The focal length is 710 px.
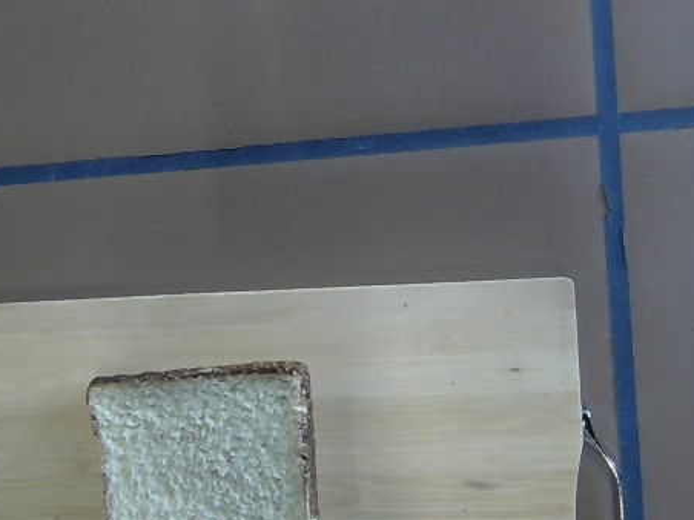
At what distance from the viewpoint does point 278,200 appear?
37.1cm

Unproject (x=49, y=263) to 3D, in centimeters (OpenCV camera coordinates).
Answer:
(-16.0, 0.2, 38.3)

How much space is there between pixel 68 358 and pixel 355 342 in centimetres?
14.9

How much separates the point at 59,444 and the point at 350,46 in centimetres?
25.5

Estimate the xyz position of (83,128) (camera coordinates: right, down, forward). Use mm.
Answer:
(-141, -71, 383)

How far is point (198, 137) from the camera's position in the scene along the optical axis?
37.6 cm

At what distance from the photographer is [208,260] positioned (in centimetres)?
37.5

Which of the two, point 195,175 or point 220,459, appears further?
point 195,175

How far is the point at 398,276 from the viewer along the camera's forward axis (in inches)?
14.33

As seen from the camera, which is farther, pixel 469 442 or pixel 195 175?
pixel 195 175

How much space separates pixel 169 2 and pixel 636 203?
26.2cm

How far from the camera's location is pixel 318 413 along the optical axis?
13.96 inches

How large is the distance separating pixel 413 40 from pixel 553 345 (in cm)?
16.9

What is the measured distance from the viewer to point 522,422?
1.128ft

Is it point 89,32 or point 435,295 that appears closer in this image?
point 435,295

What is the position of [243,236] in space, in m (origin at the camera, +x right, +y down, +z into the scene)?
(-0.054, -0.012, 0.373)

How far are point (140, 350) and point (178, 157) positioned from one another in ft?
0.34

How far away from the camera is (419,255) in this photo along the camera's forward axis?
14.29 inches

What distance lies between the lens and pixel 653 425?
350mm

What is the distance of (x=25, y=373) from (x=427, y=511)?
0.22 metres

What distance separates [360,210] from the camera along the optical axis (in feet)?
1.20
